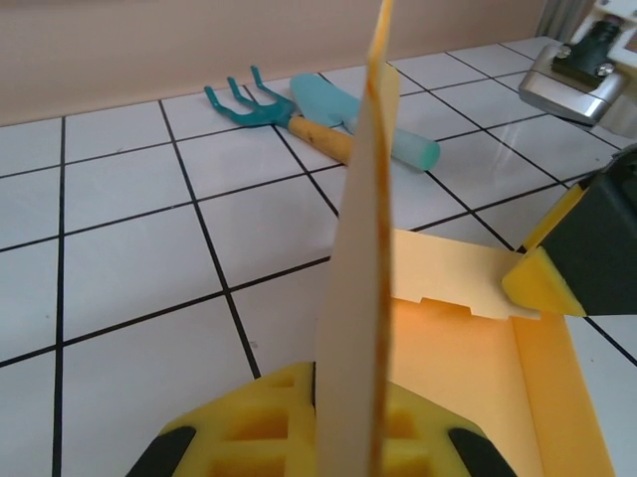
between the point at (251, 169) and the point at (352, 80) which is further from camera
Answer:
the point at (352, 80)
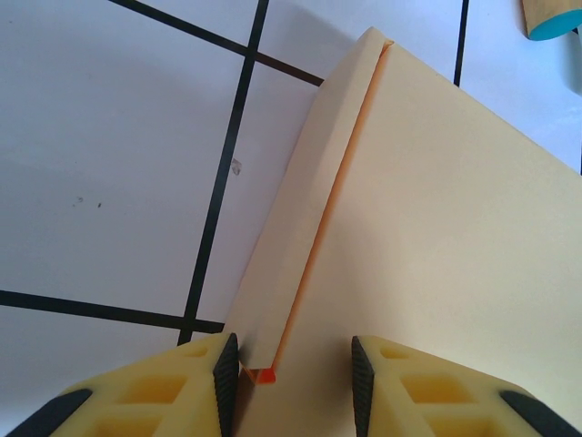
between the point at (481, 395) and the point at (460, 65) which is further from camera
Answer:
the point at (460, 65)
